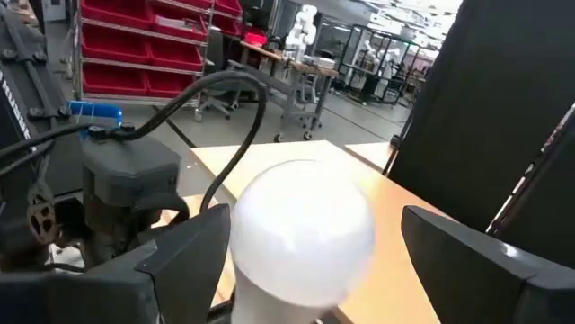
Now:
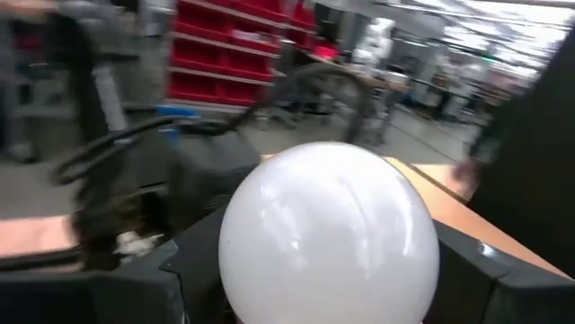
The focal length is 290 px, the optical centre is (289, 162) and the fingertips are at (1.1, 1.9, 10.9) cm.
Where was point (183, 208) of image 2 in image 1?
[105, 212]
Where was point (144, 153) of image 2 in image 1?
[56, 159]
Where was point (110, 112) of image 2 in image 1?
[20, 119]
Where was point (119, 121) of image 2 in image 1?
[26, 129]
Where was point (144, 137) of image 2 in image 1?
[55, 143]
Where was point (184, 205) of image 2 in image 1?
[106, 210]
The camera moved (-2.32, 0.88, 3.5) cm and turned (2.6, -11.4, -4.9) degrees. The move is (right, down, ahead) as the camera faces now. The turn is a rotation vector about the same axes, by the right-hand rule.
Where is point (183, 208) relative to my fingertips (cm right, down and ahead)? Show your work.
In image 1: (105, 212)
Lens distortion: small, but the parallax is too slight for a reliable depth
Depth by eye ≈ 18.4 cm
Right of the camera = (x − centre x) × depth / focal length = (183 − 289) × 18.4 / 290 = -6.7 cm
Down from the camera = (y − centre y) × depth / focal length = (208 − 162) × 18.4 / 290 = 2.9 cm
From the fingertips = (right, down, depth) − fingertips = (-6.7, 2.9, 18.4) − (1.1, 1.9, 10.9) = (-7.8, 1.0, 7.5) cm
If I closed now, would that point be between the fingertips? no
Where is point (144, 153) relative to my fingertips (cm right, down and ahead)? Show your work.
In image 1: (56, 159)
Lens distortion: small, but the parallax is too slight for a reliable depth
Depth by eye ≈ 25.2 cm
Right of the camera = (x − centre x) × depth / focal length = (144 − 289) × 25.2 / 290 = -12.6 cm
Down from the camera = (y − centre y) × depth / focal length = (153 − 162) × 25.2 / 290 = -0.8 cm
From the fingertips = (right, down, depth) − fingertips = (-12.6, -0.8, 25.2) − (1.1, 1.9, 10.9) = (-13.7, -2.7, 14.3) cm
If I closed now, would that point be between the fingertips? no
